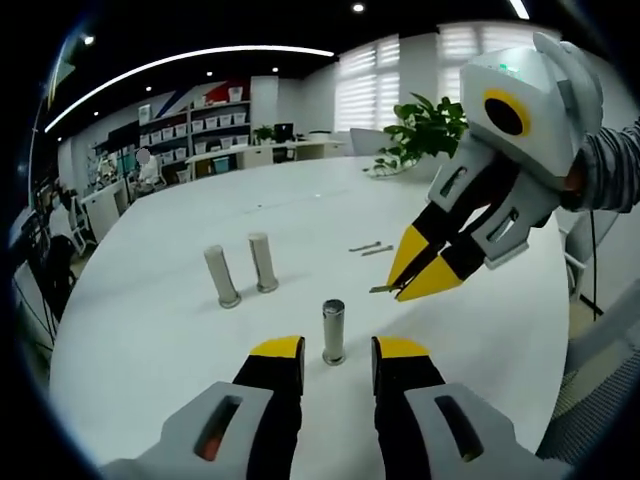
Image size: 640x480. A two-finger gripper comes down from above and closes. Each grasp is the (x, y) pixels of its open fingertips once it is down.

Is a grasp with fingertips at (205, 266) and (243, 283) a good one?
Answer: Yes

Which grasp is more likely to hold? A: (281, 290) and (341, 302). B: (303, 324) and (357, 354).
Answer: B

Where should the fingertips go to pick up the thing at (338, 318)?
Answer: [[299, 321], [370, 345]]

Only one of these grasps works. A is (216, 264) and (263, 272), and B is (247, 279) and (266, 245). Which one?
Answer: B

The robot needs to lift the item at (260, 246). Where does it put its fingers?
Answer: [[237, 258], [289, 263]]

